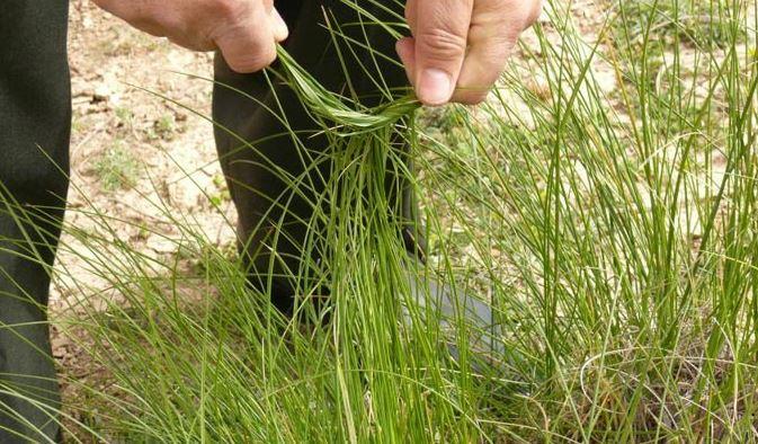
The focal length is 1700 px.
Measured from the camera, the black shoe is 2.0 m away.
